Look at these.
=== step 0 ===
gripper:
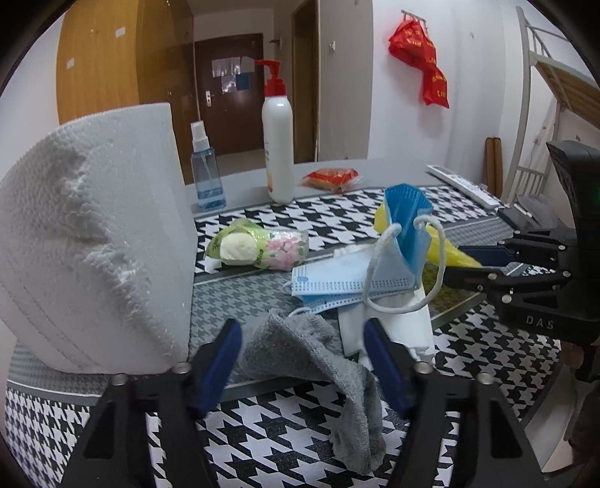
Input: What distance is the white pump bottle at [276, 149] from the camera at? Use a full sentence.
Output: From the viewpoint of this photo, the white pump bottle at [276, 149] is 262 mm away.
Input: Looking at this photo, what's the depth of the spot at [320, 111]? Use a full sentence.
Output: The spot at [320, 111] lies at roughly 1707 mm from the camera.
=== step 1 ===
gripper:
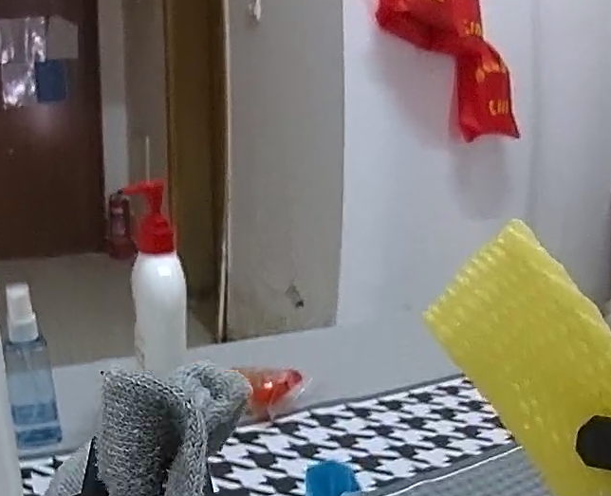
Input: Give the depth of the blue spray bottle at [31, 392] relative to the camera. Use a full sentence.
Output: The camera is separated from the blue spray bottle at [31, 392] by 399 mm.
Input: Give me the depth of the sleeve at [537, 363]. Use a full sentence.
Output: In this image, the depth of the sleeve at [537, 363] is roughly 206 mm.
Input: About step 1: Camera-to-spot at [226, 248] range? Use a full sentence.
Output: The spot at [226, 248] lies at roughly 2332 mm from the camera.
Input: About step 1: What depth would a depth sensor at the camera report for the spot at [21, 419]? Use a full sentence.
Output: Relative to the camera, the spot at [21, 419] sits at a depth of 397 mm.
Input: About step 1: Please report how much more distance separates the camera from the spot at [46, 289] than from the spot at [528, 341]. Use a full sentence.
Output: With the spot at [528, 341] set to zero depth, the spot at [46, 289] sits at 2833 mm.
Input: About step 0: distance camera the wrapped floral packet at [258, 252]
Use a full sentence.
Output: The camera is separated from the wrapped floral packet at [258, 252] by 199 mm.
